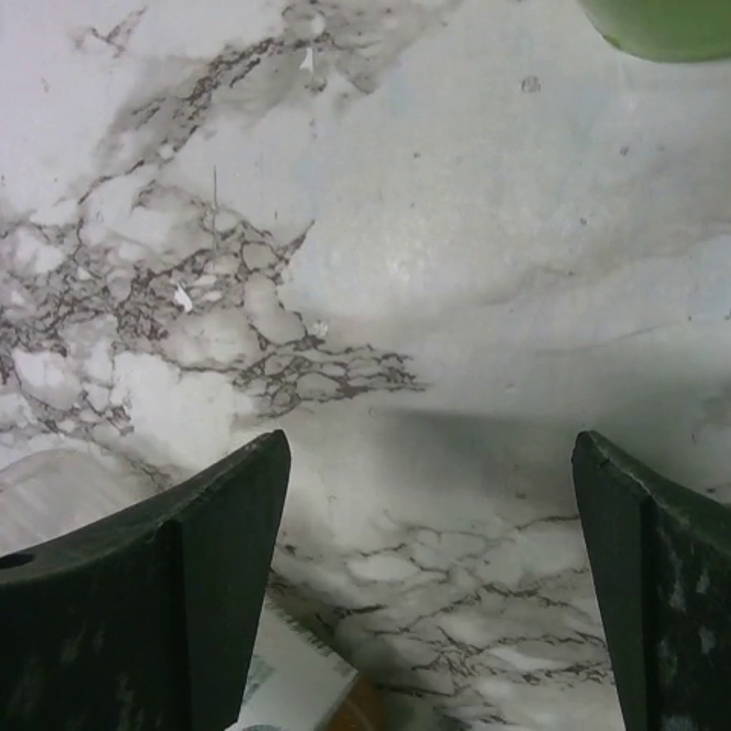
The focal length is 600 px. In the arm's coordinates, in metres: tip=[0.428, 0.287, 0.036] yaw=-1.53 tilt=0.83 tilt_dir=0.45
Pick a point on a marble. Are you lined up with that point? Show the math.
Marble: at (428, 236)
Going straight down, the gripper lands at: (458, 432)
Offset right in the picture: about -0.007 m
Offset up in the picture: about 0.053 m
Picture right, in the arm's axes = (cos(yaw), sin(yaw)) = (cos(-1.53), sin(-1.53)) = (0.041, -0.999)
Picture up, in the arm's axes = (-sin(yaw), cos(yaw)) = (0.999, 0.041)
Move = offset right * picture right + offset up * picture up = -0.007 * (0.041, -0.999) + 0.053 * (0.999, 0.041) = (0.053, 0.009) m
New position = tip + move = (0.428, 0.287) + (0.053, 0.009) = (0.481, 0.296) m
Distance to move = sqrt(0.053^2 + 0.009^2) = 0.054 m
Lined up (within 0.02 m)? 0.054 >= 0.02, so no
